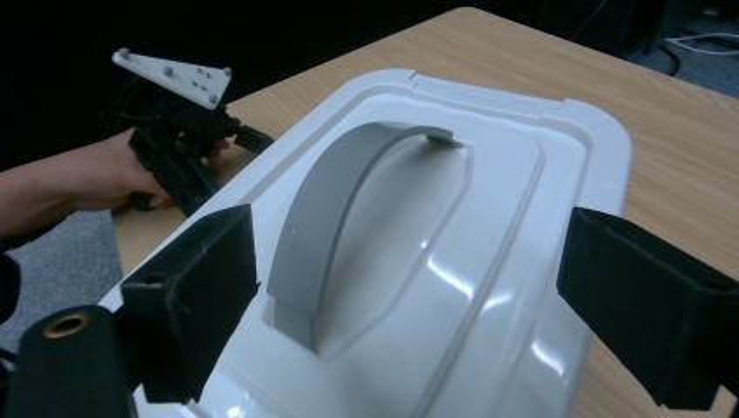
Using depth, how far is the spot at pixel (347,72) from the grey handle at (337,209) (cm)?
Roughly 44.7 cm.
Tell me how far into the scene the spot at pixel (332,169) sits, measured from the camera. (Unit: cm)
Roughly 13.0 cm.
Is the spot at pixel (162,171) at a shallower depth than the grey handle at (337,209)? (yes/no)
No.
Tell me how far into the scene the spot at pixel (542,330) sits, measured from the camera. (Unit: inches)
Roughly 4.9 in.
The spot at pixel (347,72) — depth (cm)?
Roughly 52.4 cm.
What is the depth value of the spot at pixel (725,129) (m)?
Roughly 0.362 m.
